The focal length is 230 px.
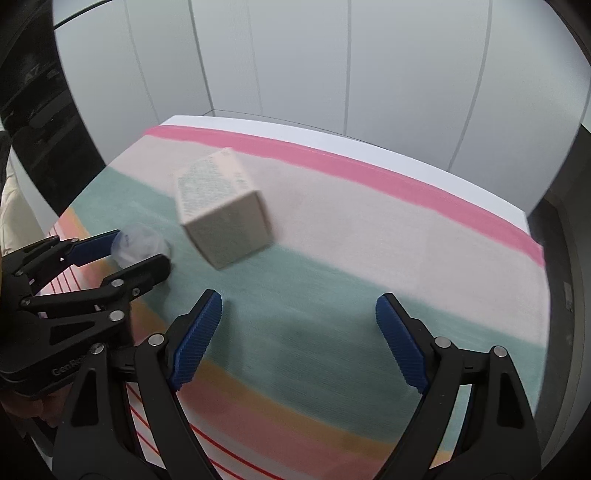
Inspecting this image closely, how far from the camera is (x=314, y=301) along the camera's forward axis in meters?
0.124

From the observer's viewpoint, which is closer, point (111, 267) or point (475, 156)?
point (111, 267)

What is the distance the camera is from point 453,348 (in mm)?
61

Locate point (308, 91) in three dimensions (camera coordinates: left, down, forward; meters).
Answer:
(-0.056, -0.602, 0.840)

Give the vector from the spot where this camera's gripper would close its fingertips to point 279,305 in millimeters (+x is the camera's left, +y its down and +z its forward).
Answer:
(11, 5, -6)

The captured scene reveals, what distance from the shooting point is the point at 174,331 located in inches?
2.92

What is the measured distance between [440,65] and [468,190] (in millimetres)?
647

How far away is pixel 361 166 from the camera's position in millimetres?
192

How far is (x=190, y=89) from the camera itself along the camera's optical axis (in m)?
1.029

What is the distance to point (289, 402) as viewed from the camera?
0.091 metres

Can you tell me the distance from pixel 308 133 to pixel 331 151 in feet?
0.141

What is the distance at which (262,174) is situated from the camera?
0.630 feet

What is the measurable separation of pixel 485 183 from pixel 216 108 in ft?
4.879

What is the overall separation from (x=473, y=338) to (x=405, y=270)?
0.067m

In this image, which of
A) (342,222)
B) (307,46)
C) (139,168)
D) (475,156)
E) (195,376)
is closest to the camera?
(195,376)

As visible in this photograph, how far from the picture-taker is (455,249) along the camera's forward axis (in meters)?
0.136

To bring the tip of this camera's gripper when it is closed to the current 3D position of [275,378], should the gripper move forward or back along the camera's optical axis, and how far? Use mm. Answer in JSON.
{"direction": "back", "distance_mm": 31}

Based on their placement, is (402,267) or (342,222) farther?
(342,222)

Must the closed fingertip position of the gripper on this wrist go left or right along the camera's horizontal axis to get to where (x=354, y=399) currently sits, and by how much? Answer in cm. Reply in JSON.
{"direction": "right", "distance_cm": 2.8}

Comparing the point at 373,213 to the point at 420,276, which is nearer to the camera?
the point at 420,276

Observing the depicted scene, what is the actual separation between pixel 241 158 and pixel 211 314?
158 mm

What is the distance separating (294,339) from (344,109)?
0.923m

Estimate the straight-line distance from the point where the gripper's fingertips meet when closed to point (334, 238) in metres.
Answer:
0.045

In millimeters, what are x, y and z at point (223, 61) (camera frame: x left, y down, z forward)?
(381, -905, 905)

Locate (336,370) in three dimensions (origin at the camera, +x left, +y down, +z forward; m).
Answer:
(-0.021, 0.070, 0.100)

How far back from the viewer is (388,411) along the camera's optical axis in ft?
0.269

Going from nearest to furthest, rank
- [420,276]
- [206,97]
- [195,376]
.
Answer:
[195,376], [420,276], [206,97]
